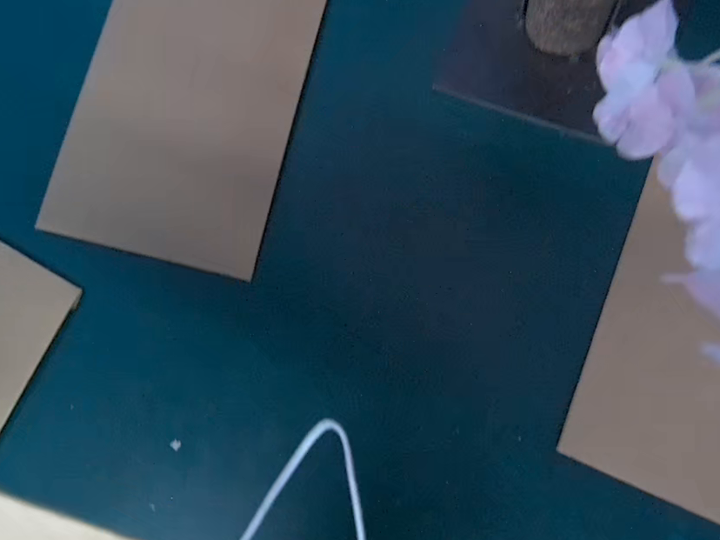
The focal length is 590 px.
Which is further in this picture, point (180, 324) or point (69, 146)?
point (69, 146)

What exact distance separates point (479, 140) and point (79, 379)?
1.042 feet

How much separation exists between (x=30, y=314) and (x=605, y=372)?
0.395 metres

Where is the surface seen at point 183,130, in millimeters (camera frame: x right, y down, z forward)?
(-131, -96, 442)

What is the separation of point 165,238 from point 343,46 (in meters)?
0.185

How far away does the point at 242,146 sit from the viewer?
0.432 meters

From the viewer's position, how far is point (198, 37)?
46.1cm

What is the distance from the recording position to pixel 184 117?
0.445 metres

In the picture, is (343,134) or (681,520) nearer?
(681,520)

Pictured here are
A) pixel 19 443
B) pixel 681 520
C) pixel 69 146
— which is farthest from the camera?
pixel 69 146

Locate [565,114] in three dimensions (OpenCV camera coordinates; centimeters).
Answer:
(14.0, -9.8, 40.2)

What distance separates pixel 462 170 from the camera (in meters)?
0.404

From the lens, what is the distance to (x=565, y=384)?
0.358 meters

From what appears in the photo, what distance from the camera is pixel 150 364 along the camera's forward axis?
1.314 ft

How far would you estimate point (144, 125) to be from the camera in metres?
0.449

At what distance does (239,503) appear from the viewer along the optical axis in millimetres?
368

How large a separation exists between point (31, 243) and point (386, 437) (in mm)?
296

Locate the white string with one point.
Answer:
[330, 425]
